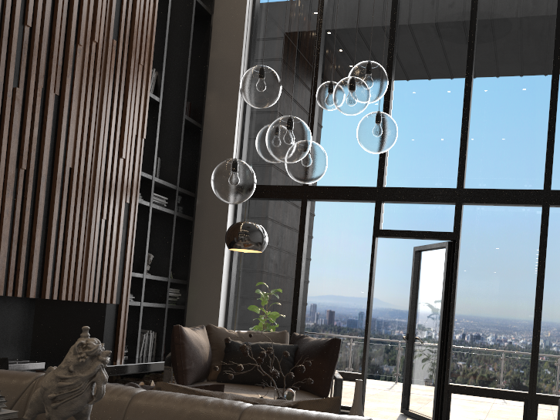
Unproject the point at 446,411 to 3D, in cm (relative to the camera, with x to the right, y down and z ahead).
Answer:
(174, 209, 681)

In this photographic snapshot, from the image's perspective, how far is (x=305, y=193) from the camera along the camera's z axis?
7.74 m

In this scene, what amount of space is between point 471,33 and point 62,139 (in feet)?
14.4

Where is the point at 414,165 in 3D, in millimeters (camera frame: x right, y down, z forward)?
(1469, -480, 7463)

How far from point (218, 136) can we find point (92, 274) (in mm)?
2746

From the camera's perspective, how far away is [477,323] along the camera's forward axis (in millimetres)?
6928

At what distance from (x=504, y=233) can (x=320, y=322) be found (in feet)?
7.21

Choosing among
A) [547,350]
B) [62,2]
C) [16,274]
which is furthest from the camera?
[547,350]

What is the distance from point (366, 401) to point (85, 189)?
15.4 feet

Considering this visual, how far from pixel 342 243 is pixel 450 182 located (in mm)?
1350

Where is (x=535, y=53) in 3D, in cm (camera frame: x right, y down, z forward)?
(266, -161, 722)

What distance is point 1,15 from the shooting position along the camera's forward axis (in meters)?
4.97

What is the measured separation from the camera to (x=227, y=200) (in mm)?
3553

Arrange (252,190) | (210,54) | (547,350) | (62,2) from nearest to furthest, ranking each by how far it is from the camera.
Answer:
1. (252,190)
2. (62,2)
3. (547,350)
4. (210,54)

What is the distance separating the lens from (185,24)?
7.89 m

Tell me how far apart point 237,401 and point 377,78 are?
2.33 m

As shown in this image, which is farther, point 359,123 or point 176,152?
point 176,152

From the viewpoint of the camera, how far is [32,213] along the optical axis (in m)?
5.23

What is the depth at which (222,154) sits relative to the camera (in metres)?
8.00

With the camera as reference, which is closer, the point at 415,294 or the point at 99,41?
the point at 99,41

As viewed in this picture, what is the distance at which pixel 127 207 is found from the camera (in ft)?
21.1

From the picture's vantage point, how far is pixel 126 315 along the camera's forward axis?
20.9ft

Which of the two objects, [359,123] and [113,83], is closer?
[359,123]
